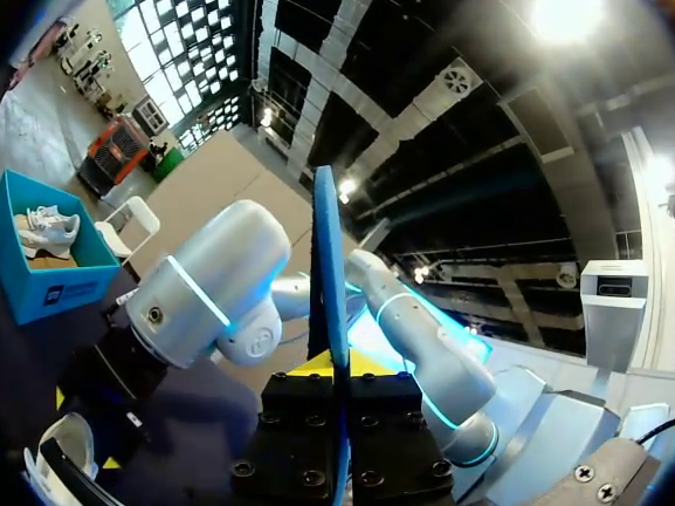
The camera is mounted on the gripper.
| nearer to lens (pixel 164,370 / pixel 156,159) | pixel 164,370 |
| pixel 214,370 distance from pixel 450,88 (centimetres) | 551.9 |
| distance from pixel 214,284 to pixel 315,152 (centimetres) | 823.2 |
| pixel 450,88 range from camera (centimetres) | 377.6 |
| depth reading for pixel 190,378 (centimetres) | 60.2 |
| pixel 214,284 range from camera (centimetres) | 20.8 |
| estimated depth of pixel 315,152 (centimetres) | 770.7 |
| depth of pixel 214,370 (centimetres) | 78.2 |
